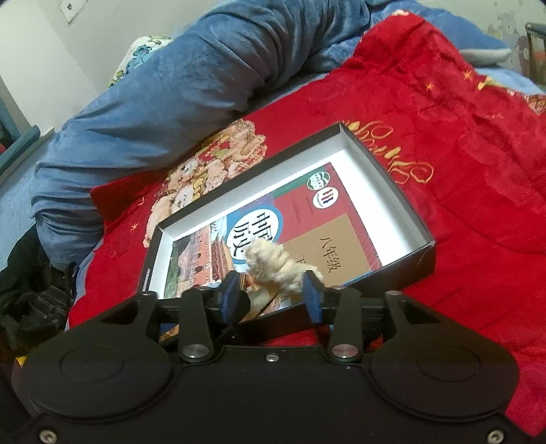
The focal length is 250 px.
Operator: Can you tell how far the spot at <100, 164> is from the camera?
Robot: 52.2 centimetres
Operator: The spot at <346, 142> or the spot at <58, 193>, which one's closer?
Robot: the spot at <346, 142>
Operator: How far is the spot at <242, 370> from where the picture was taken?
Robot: 4.9 centimetres
